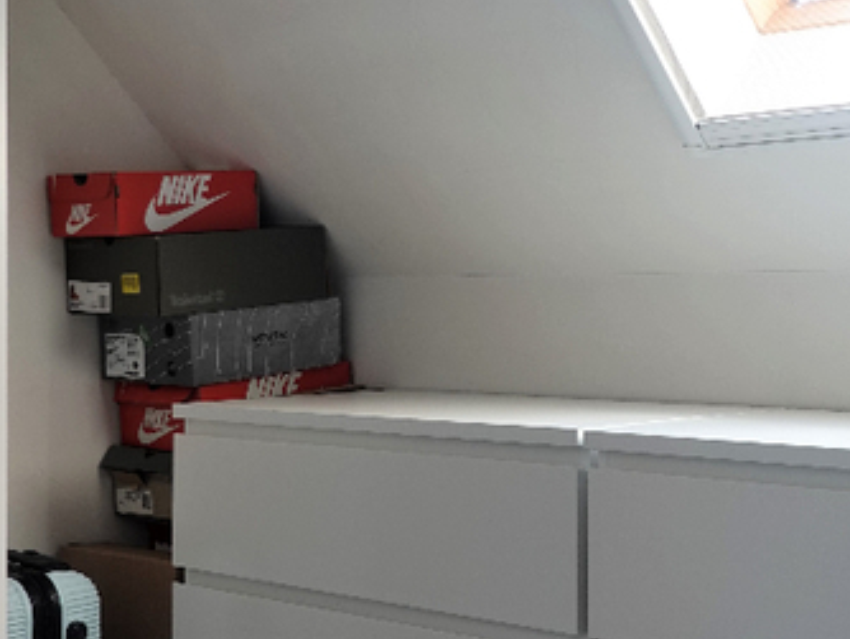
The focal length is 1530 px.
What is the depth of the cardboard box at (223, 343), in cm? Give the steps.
Opposite edges: (101, 360), (344, 334)
Actual size ≈ 42.2 cm
Apparent size = sqrt((344 - 101)^2 + (360 - 334)^2) = 244 px
Depth = focal length * actual size / apparent size = 1530 * 42.2 / 244 = 264.6 cm
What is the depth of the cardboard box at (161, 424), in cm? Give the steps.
Opposite edges: (117, 406), (353, 383)
Actual size ≈ 40.6 cm
Apparent size = sqrt((353 - 117)^2 + (406 - 383)^2) = 237 px
Depth = focal length * actual size / apparent size = 1530 * 40.6 / 237 = 262.1 cm
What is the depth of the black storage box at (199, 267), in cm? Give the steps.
Opposite edges: (66, 285), (332, 265)
Actual size ≈ 46.4 cm
Apparent size = sqrt((332 - 66)^2 + (285 - 265)^2) = 267 px
Depth = focal length * actual size / apparent size = 1530 * 46.4 / 267 = 265.9 cm
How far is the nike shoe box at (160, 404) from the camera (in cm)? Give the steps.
Opposite edges: (116, 407), (352, 385)
Actual size ≈ 40.6 cm
Apparent size = sqrt((352 - 116)^2 + (407 - 385)^2) = 237 px
Depth = focal length * actual size / apparent size = 1530 * 40.6 / 237 = 262.1 cm
